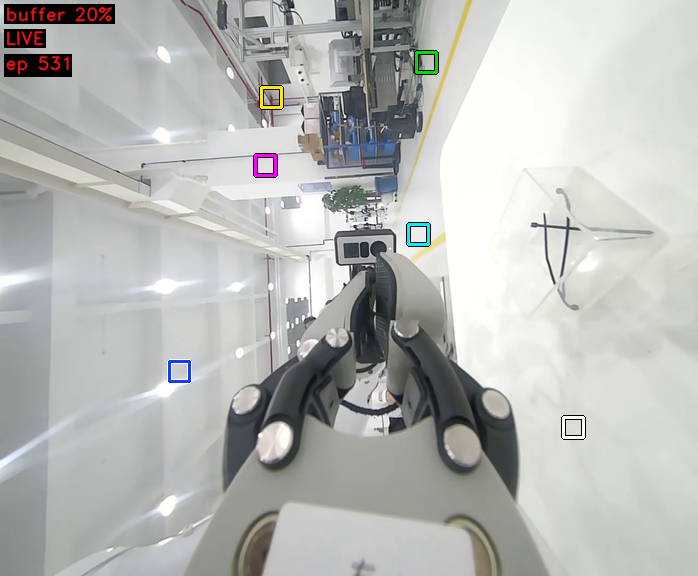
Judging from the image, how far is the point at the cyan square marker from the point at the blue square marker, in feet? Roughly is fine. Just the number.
15
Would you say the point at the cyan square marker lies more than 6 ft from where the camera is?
Yes
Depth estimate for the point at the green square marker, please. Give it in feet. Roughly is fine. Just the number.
9
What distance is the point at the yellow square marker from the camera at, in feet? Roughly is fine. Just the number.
18
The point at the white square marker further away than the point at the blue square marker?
No
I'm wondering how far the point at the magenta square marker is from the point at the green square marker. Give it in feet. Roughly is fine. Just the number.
11
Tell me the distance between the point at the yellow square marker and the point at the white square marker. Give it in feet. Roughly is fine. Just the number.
24
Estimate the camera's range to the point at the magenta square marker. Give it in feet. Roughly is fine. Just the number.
16
